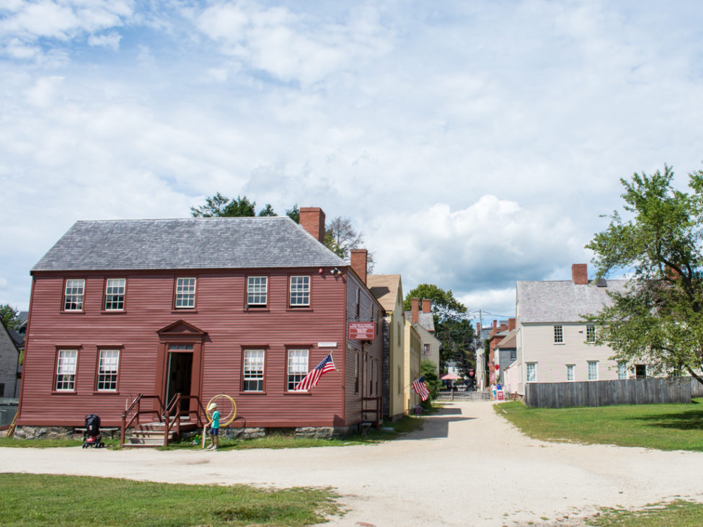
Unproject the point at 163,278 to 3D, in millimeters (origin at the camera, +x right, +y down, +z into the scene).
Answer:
(-7421, 599, 24886)

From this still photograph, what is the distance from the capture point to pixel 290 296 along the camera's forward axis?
24102 millimetres

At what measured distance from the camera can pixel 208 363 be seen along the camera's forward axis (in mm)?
23928

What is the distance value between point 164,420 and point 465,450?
33.7 ft

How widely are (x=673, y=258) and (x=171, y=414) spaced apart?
21017mm

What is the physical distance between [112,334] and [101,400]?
2519mm

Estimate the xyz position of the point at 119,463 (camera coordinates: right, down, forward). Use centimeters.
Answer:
(-625, 538, 1700)

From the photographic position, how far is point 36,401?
966 inches

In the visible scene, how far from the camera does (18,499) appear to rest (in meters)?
10.3

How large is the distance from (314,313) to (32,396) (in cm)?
1150

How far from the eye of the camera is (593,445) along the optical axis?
21.2m

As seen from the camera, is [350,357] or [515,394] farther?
[515,394]

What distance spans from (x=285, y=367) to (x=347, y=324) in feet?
9.21

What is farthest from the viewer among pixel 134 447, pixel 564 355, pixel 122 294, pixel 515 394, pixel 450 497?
pixel 515 394

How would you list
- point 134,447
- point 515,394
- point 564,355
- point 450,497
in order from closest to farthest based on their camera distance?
point 450,497 < point 134,447 < point 564,355 < point 515,394

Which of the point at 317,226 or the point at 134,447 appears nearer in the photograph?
the point at 134,447

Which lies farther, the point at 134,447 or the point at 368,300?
the point at 368,300

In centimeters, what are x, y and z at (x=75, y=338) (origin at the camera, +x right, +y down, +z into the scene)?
(-1087, 295, 2487)

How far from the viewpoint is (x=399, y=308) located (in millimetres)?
37099

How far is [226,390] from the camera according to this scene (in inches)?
930

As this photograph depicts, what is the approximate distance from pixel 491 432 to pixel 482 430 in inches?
49.7

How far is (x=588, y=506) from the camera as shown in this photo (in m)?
11.0

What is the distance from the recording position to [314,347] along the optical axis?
2355 cm
